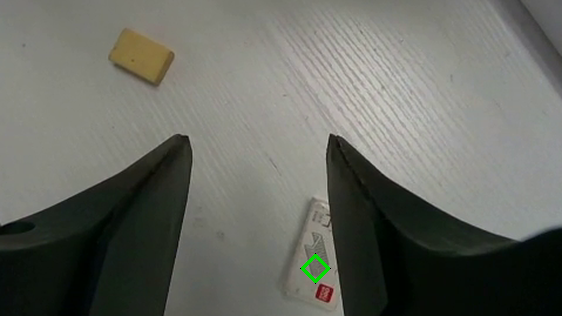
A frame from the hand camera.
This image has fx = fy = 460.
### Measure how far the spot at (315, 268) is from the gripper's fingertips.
The distance from the fingertips to the spot at (315, 268) is 13.1 centimeters.

